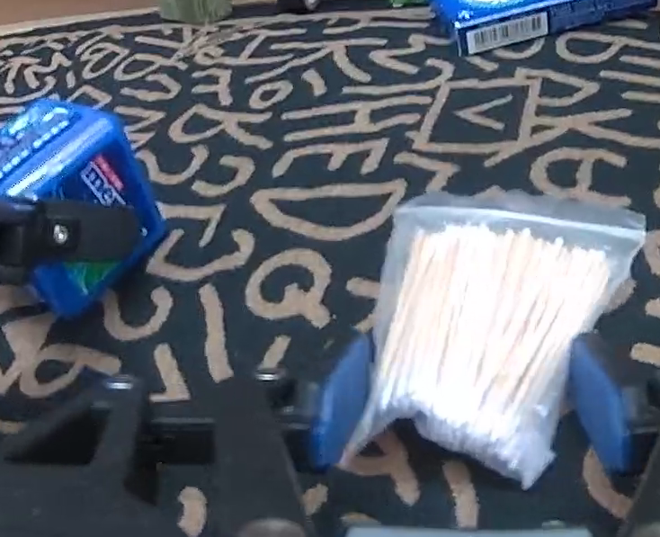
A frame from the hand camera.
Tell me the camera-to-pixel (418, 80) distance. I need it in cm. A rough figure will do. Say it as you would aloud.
Twenty-eight centimetres.

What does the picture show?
A gripper's blue-padded fingers are on either side of a clear bag of cotton swabs, above a dark rug covered in tan letters, with blue packages nearby.

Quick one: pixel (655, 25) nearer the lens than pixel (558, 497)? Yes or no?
No.

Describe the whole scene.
A gripper with blue-padded fingers is positioned around a clear bag of cotton swabs on a dark rug patterned with tan letters. A shiny blue package is on the left, partly hidden by a black part of the device. More items, including a blue package with a barcode, are at the top edge.

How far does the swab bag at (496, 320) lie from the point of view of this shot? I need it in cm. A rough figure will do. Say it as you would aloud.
Fourteen centimetres.

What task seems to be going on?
Grasping a bag of cotton swabs

